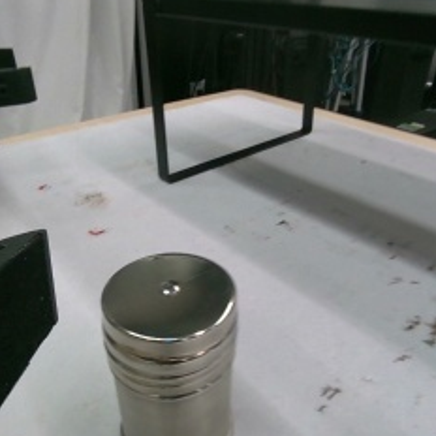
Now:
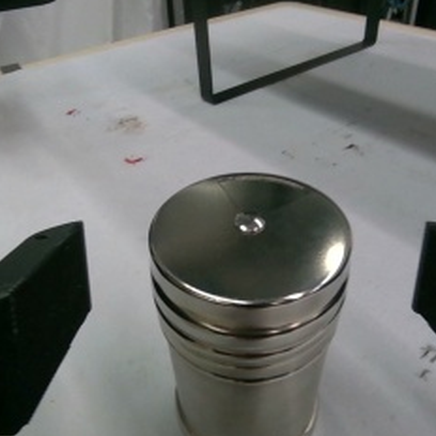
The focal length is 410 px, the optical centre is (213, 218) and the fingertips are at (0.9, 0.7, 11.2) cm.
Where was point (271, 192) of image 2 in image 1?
[186, 268]
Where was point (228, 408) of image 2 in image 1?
[154, 423]
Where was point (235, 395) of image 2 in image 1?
[159, 411]
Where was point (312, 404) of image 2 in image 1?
[227, 429]
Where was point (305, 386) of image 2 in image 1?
[213, 405]
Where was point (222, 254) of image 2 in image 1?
[151, 309]
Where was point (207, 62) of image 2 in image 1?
[163, 146]
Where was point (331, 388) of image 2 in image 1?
[248, 421]
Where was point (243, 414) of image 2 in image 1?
[165, 427]
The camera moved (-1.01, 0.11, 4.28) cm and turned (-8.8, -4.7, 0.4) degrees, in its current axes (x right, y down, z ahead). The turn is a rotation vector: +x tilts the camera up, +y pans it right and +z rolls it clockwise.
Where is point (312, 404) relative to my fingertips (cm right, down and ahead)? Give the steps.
In image 1: (227, 429)
Lens distortion: small
With the camera's turn undone = (227, 429) rotated by (8.8, 4.7, -0.4) degrees = (260, 355)
Disparity in x = 260 - 312 = -52 px
Pixels from centre = 260 - 213 = 47 px
Depth = (focal length · move right - pixels from centre · move ahead) / disparity = (410 · (-1.01) - 47 · 4.28) / (-52) = (-414.1 - 201.16) / (-52) = -615.26 / (-52) = 11.8 cm
Right of the camera = (x - centre x) · depth / focal length = (312 - 213) · 11.8 / 410 = 2.8 cm
Down from the camera = (y - centre y) · depth / focal length = (404 - 218) · 11.8 / 410 = 5.4 cm
From the fingertips = (right, down, depth) - fingertips = (2.8, 5.4, 11.8) - (0.9, 0.7, 11.2) = (1.9, 4.7, 0.6) cm
Between the fingers? no
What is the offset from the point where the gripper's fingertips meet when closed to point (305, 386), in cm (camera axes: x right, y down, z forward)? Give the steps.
In image 1: (213, 405)
Lens distortion: small
With the camera's turn undone = (213, 405) rotated by (8.8, 4.7, -0.4) degrees = (247, 334)
Disparity in x = 247 - 305 = -58 px
Pixels from centre = 247 - 213 = 34 px
Depth = (focal length · move right - pixels from centre · move ahead) / disparity = (410 · (-1.01) - 34 · 4.28) / (-58) = (-414.1 - 145.52) / (-58) = -559.62 / (-58) = 9.6 cm
Right of the camera = (x - centre x) · depth / focal length = (305 - 213) · 9.6 / 410 = 2.2 cm
Down from the camera = (y - centre y) · depth / focal length = (386 - 218) · 9.6 / 410 = 3.9 cm
From the fingertips = (right, down, depth) - fingertips = (2.2, 3.9, 9.6) - (0.9, 0.7, 11.2) = (1.3, 3.2, -1.6) cm
Between the fingers? no
